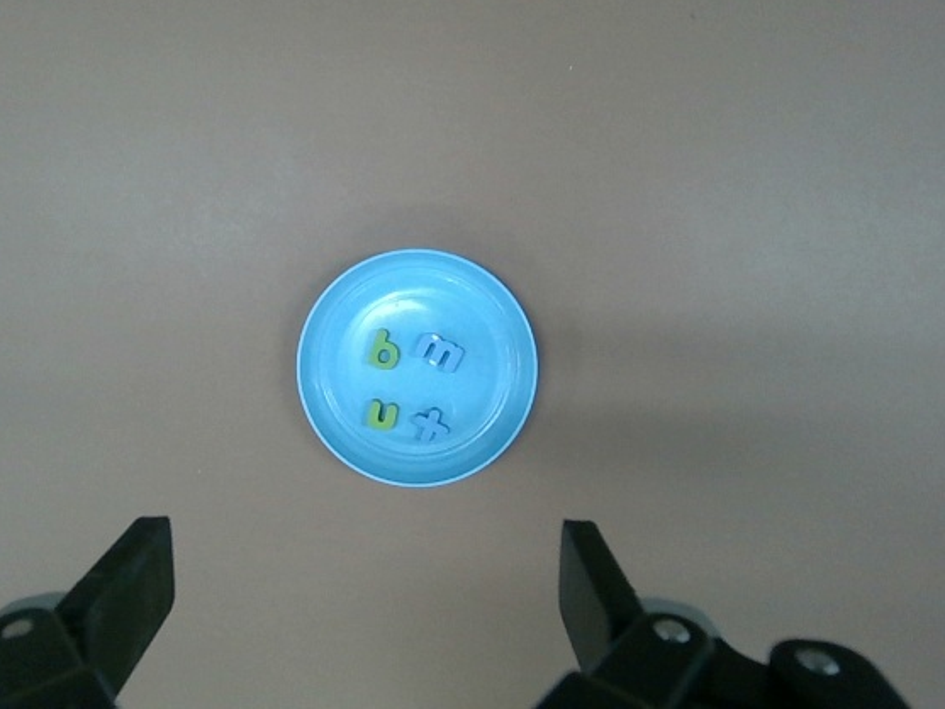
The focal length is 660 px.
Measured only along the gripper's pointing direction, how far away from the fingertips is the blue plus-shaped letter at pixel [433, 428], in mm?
Roughly 398 millimeters ahead of the tips.
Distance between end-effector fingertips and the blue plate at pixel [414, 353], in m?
Close to 0.402 meters.
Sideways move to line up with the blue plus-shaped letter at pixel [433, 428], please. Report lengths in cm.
It comes to 3.2 centimeters to the right.
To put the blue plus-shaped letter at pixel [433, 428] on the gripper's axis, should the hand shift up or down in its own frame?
It's down.
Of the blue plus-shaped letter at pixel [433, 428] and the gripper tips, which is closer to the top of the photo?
The blue plus-shaped letter at pixel [433, 428] is closer to the top edge than the gripper tips.
